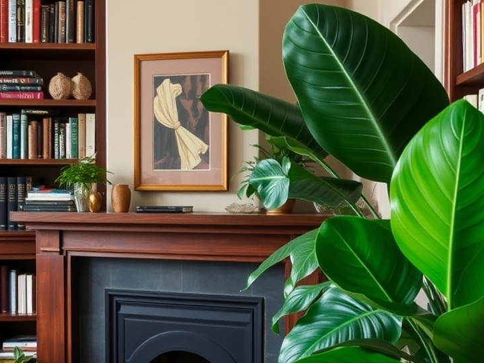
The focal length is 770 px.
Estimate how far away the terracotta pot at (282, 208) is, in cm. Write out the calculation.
Endpoints: (266, 213), (296, 200)
True size ≈ 14.6 cm
Size in pixels = √((296 − 266)² + (213 − 200)²) = 33 px
Distance from the camera = focal length × true size / size in pixels = 770 × 14.6 / 33 = 340.7 cm
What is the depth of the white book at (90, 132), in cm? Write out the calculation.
Endpoints: (90, 113), (90, 157)
True size ≈ 23.4 cm
Size in pixels = 157 − 113 = 44 px
Distance from the camera = focal length × true size / size in pixels = 770 × 23.4 / 44 = 409.5 cm
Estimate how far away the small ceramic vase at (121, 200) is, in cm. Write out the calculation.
Endpoints: (121, 184), (121, 213)
True size ≈ 14.1 cm
Size in pixels = 213 − 184 = 29 px
Distance from the camera = focal length × true size / size in pixels = 770 × 14.1 / 29 = 374.4 cm
